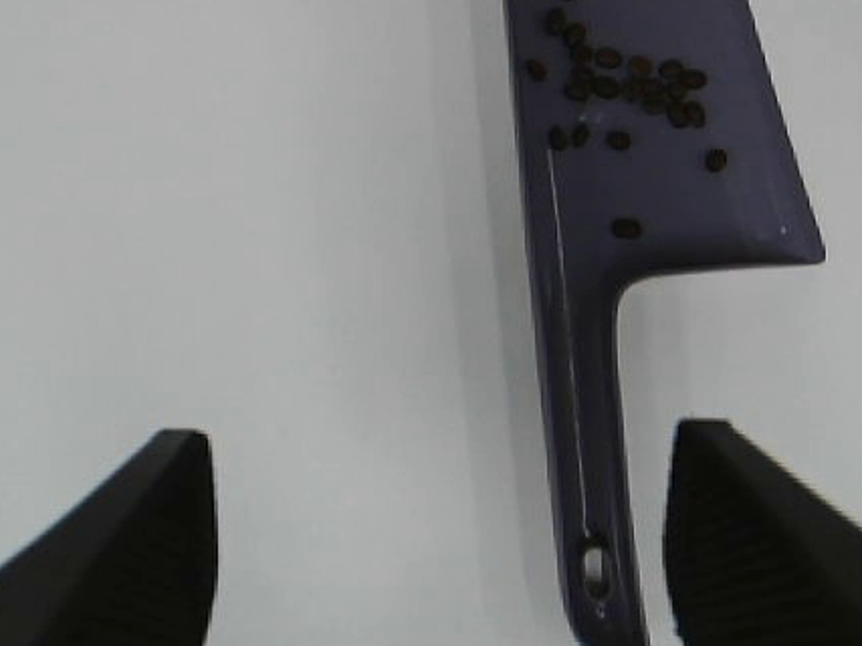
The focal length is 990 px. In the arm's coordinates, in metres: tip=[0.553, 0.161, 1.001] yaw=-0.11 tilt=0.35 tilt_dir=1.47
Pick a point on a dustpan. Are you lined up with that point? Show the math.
Dustpan: pixel (651, 97)
Going straight down, the gripper lands at: (420, 305)
Error right in the picture: about 0.087 m
Error up in the picture: about 0.082 m
Picture right, in the arm's axes = (cos(yaw), sin(yaw)) = (cos(-0.11), sin(-0.11)) = (0.994, -0.110)
Picture up, in the arm's axes = (-sin(yaw), cos(yaw)) = (0.110, 0.994)
Move = error right * picture right + error up * picture up = 0.087 * (0.994, -0.110) + 0.082 * (0.110, 0.994) = (0.095, 0.072) m
Goal = tip + move = (0.553, 0.161) + (0.095, 0.072) = (0.648, 0.233) m
Length of the move = sqrt(0.095^2 + 0.072^2) = 0.119 m
Lined up (within 0.02 m)? 0.119 >= 0.02, so no
